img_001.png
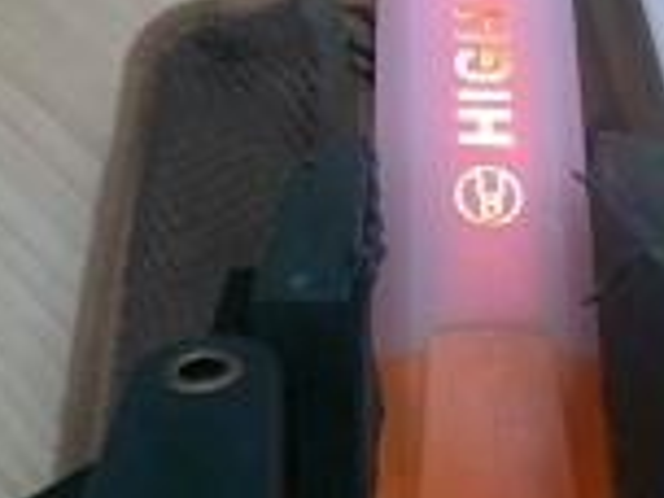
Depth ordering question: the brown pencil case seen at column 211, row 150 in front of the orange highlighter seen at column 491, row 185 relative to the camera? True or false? false
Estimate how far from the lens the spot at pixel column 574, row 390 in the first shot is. 0.09 m
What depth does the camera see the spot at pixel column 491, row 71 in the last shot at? 0.10 m
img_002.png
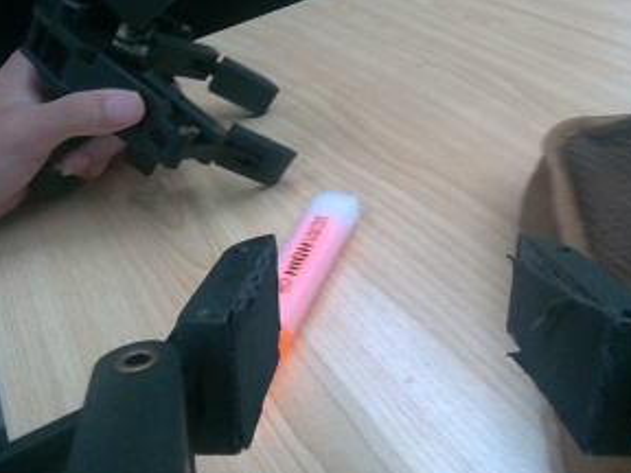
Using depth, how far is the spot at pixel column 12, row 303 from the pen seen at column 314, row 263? 0.15 m
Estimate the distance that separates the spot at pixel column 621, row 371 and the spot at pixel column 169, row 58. 0.28 m
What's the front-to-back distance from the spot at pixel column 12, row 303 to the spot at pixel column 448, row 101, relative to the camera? 0.07 m
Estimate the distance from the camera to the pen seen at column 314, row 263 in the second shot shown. 0.21 m
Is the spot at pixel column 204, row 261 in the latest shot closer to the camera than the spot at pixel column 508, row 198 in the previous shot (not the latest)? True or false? false
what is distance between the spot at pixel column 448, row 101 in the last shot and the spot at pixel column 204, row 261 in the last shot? 0.19 m
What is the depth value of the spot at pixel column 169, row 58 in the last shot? 0.28 m
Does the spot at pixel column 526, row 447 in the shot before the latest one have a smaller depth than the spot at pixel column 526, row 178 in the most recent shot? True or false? true
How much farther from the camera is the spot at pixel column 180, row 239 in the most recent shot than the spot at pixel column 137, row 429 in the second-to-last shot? 0.19 m
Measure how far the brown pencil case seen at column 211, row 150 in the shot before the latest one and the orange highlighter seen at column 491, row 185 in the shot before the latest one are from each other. 0.12 m
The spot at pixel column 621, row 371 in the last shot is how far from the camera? 0.07 m
